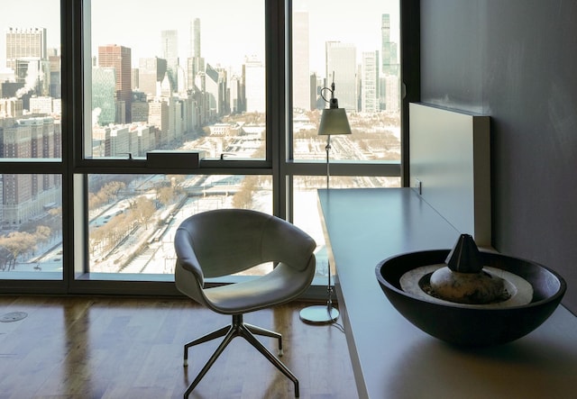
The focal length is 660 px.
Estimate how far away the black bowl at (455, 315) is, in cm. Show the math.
Edges: (374, 274), (566, 287)
Physical span ≈ 38.3 cm
Span in the image = √((566 − 374)² + (287 − 274)²) = 192 px
Depth = focal length × physical span ÷ span in the image = 660 × 38.3 ÷ 192 = 131.7 cm
